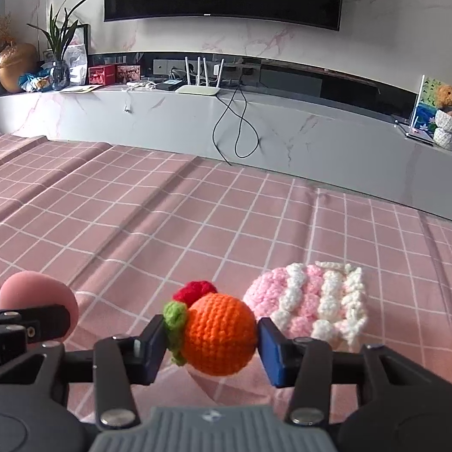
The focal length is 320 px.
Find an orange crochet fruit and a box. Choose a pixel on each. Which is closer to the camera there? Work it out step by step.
Orange crochet fruit: at (219, 341), depth ≈ 12.3 cm
Box: at (100, 75), depth ≈ 157.9 cm
Comparison: 12.3 < 157.9
Closer: orange crochet fruit
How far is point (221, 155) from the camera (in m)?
1.458
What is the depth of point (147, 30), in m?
1.428
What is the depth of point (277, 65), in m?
1.361
